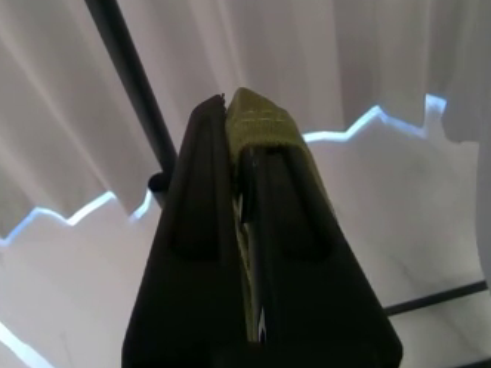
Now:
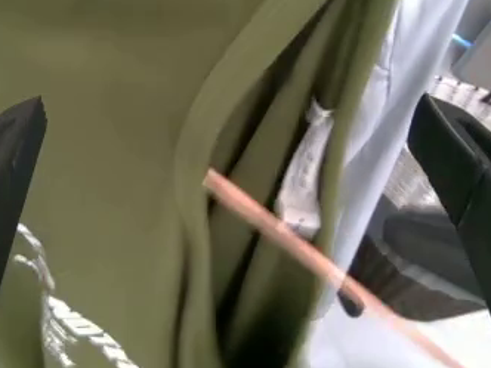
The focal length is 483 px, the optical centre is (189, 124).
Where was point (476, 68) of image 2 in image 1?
out of view
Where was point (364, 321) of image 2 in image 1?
out of view
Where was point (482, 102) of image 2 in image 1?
out of view
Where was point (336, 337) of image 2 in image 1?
out of view
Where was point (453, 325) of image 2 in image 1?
out of view
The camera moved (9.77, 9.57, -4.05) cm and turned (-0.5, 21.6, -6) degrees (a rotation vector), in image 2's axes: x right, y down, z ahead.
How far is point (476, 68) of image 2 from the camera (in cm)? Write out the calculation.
In image 1: out of view, so can't triangulate
Depth ≈ 168.7 cm
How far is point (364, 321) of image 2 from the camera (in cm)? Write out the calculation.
In image 1: out of view, so can't triangulate
Depth ≈ 111.0 cm
